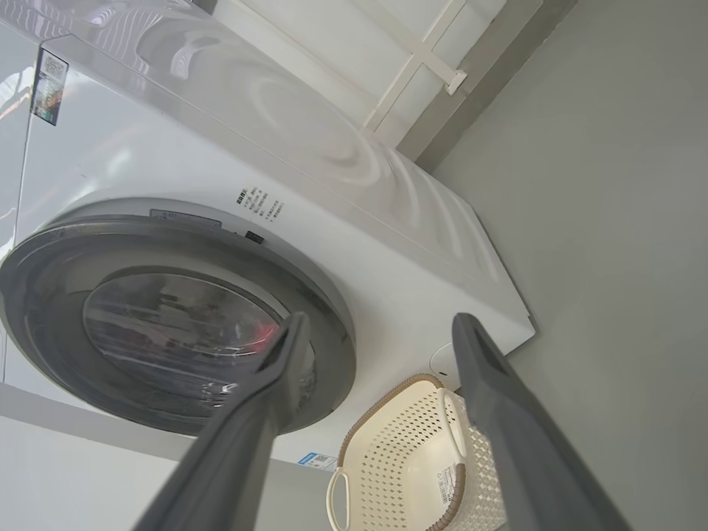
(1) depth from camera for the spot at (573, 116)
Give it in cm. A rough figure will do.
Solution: Looks like 77 cm.
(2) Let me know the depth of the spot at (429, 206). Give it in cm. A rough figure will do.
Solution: Its depth is about 69 cm.
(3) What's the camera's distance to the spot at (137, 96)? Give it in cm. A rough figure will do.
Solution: The spot at (137, 96) sits about 36 cm away.
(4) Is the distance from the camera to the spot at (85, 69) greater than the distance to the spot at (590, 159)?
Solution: no
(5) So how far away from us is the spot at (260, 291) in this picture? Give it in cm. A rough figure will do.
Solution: Its depth is about 42 cm.
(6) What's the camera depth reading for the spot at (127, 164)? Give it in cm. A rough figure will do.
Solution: Maybe 39 cm.
